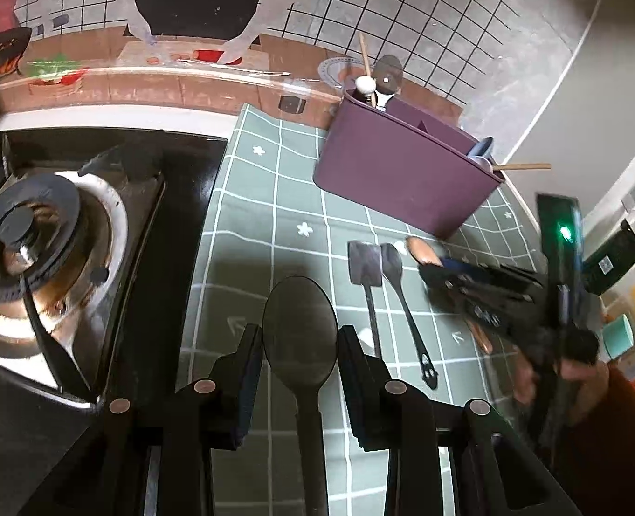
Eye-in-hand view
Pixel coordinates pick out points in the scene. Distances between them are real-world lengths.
Q: Let me check the distance from the spot at pixel (218, 249) to the spot at pixel (191, 200).
A: 6 cm.
Q: Of the spot at pixel (288, 454) and the spot at pixel (191, 200), which has the smaller depth?
A: The spot at pixel (288, 454).
Q: camera distance: the spot at pixel (298, 368) less than the spot at pixel (218, 249)?
A: Yes.
Q: What is the distance between the camera and the spot at pixel (263, 491)?
A: 12 cm.
Q: Which is closest to the camera between the spot at pixel (103, 398) and the spot at pixel (298, 125)?
A: The spot at pixel (103, 398).
Q: In the actual world, the spot at pixel (298, 368) is how far from the spot at pixel (263, 491)?
A: 9 cm.
